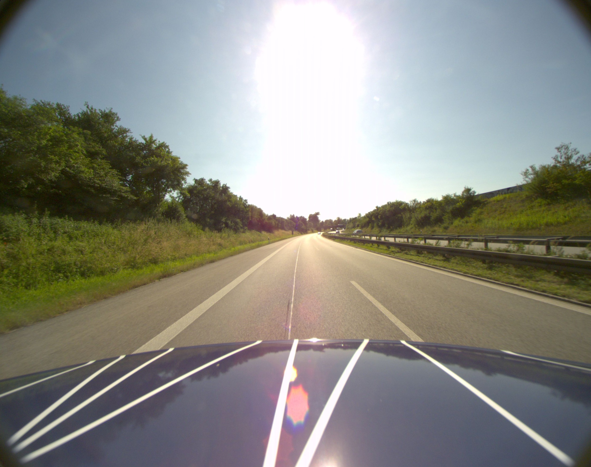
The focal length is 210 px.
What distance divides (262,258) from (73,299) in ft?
29.9

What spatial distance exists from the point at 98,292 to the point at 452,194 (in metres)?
47.5

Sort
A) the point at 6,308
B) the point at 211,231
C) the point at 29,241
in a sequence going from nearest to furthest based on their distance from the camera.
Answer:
the point at 6,308 → the point at 29,241 → the point at 211,231

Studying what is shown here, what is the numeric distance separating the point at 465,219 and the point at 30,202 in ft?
145

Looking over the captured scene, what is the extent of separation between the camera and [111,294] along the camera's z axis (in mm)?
5732

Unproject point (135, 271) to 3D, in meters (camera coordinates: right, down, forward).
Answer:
(-7.96, 1.77, 10.22)

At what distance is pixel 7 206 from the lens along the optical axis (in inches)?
393

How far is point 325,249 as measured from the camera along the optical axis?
19548 mm

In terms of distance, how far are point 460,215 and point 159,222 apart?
138 ft

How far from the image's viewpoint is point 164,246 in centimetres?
1333

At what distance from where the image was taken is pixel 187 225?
804 inches

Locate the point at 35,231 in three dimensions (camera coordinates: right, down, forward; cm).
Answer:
(-1107, -17, 879)

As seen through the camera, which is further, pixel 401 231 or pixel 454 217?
pixel 401 231

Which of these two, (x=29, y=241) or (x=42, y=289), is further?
(x=29, y=241)

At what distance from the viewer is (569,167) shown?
20827 millimetres

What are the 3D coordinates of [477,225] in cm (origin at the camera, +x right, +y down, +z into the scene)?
(2462, -140, 2825)

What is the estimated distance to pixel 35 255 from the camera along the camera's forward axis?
7.67 meters

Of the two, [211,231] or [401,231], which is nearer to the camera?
[211,231]

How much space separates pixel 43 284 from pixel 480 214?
42.4 metres

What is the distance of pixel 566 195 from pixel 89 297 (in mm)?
36683

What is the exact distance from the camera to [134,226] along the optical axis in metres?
14.7

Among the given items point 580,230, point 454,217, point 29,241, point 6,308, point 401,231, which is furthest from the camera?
point 401,231

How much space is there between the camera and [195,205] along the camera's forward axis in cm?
2840
